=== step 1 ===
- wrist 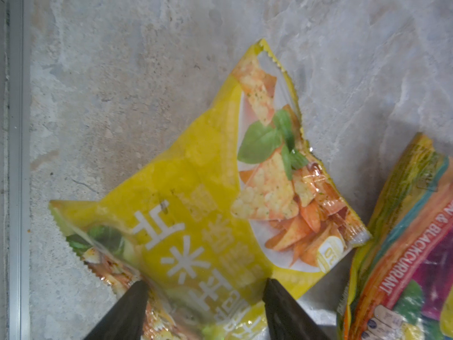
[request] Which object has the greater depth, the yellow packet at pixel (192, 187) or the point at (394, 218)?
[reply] the point at (394, 218)
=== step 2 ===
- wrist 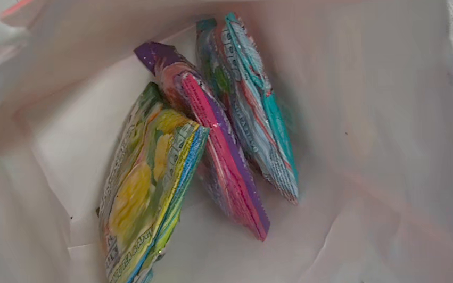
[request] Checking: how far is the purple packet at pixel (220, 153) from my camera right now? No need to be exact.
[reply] ~27 cm
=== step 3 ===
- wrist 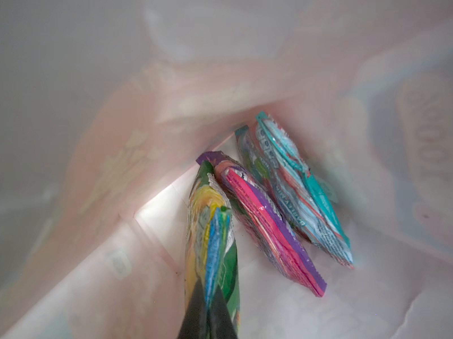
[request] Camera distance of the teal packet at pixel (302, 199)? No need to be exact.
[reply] ~19 cm
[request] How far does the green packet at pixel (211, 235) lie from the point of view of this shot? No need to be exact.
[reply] ~9 cm
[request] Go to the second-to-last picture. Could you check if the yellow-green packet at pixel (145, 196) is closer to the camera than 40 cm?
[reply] yes
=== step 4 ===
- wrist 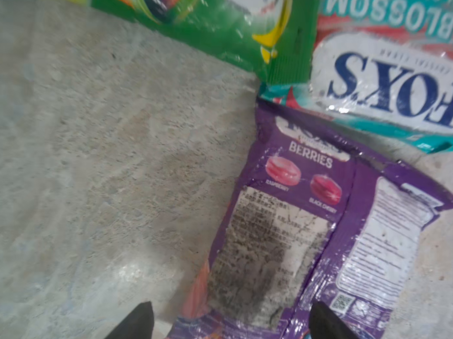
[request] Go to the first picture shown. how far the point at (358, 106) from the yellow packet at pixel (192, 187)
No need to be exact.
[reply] ~13 cm
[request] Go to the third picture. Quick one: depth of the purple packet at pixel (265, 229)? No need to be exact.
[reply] ~18 cm
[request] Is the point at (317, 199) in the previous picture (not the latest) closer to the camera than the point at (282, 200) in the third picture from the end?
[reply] yes
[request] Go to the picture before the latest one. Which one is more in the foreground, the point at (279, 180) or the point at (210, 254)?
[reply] the point at (210, 254)
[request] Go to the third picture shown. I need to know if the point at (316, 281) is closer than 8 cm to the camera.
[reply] no
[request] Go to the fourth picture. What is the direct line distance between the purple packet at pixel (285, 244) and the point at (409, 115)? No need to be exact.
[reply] ~9 cm
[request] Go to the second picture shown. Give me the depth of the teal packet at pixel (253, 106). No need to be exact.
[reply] ~28 cm
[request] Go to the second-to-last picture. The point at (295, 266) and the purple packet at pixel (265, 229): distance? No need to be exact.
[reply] ~4 cm
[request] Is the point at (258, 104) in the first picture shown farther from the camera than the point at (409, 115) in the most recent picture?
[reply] no
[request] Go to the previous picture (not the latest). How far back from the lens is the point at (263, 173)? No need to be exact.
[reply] ~21 cm
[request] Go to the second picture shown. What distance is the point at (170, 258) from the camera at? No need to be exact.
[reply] ~32 cm
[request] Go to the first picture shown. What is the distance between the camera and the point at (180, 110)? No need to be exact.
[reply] ~12 cm
